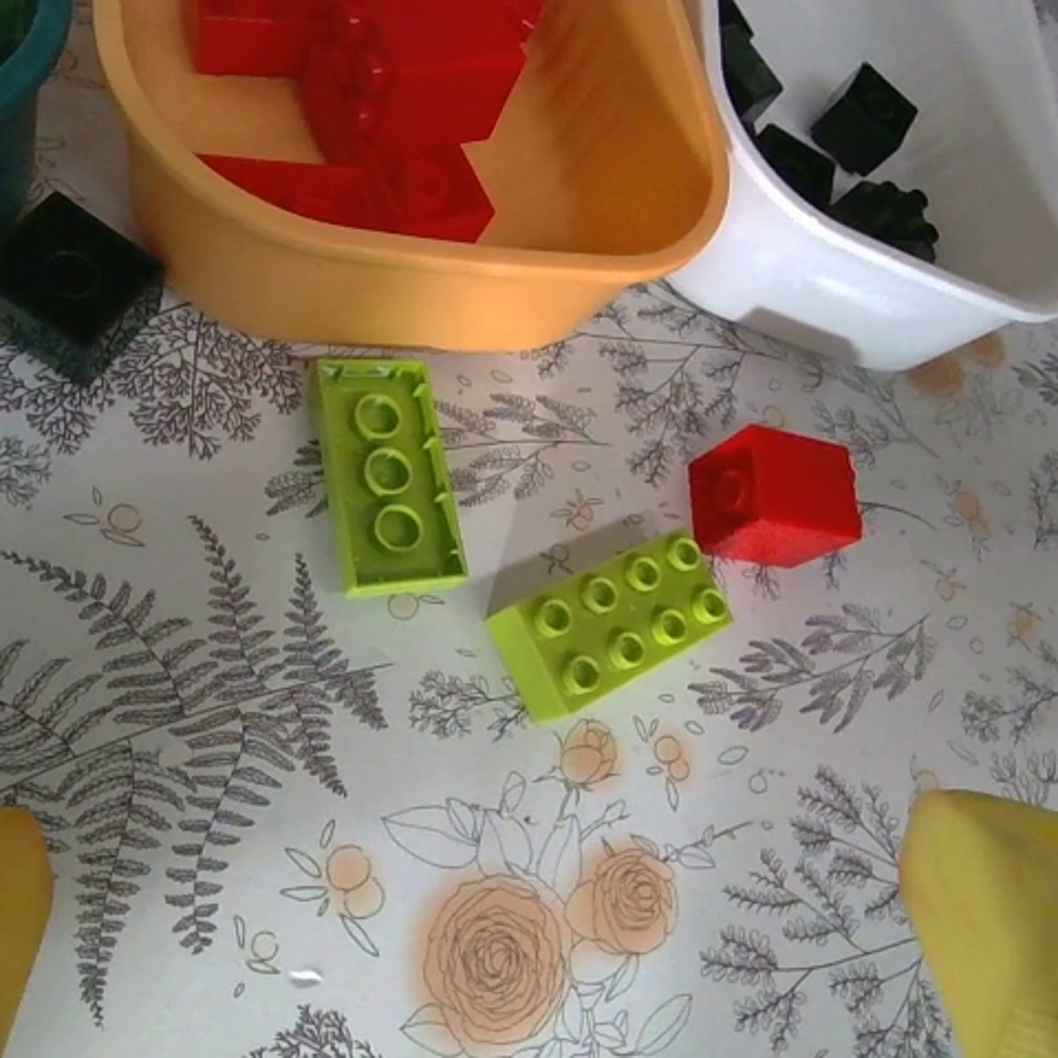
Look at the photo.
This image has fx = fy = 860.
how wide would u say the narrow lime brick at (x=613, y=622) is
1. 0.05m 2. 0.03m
2
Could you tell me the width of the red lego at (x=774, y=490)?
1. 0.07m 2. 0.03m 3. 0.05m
3
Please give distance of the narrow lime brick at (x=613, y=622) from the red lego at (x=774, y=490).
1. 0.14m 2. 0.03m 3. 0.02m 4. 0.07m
4
